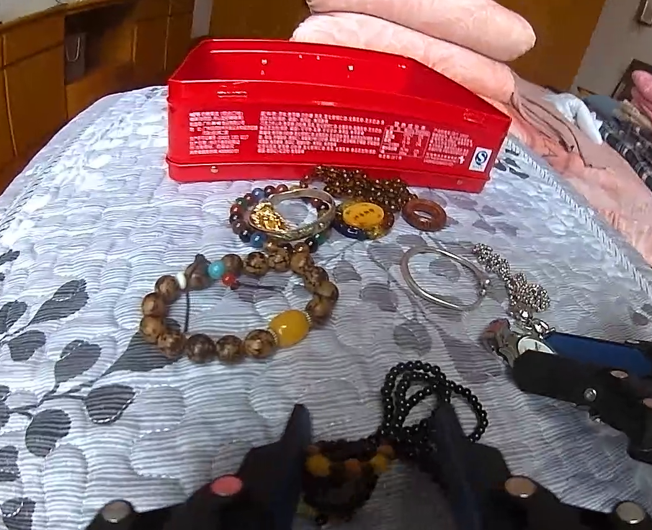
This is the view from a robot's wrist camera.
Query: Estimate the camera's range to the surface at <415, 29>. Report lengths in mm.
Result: 876 mm
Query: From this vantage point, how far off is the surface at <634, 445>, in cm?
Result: 7.5 cm
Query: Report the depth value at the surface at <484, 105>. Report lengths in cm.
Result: 29.1 cm
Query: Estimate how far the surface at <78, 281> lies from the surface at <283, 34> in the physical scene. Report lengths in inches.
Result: 159.0 in
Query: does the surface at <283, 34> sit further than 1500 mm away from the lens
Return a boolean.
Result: true
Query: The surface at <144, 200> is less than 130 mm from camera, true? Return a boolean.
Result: false
